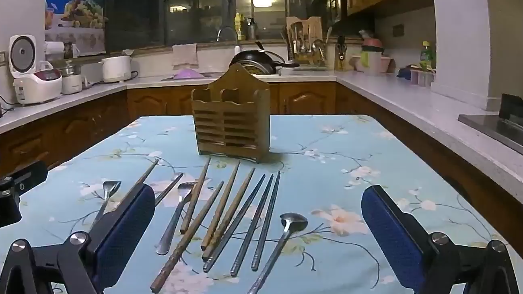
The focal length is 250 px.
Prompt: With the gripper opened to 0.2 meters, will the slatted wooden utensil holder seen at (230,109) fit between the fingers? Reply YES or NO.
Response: YES

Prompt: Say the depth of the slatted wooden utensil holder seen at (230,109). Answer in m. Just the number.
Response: 0.459

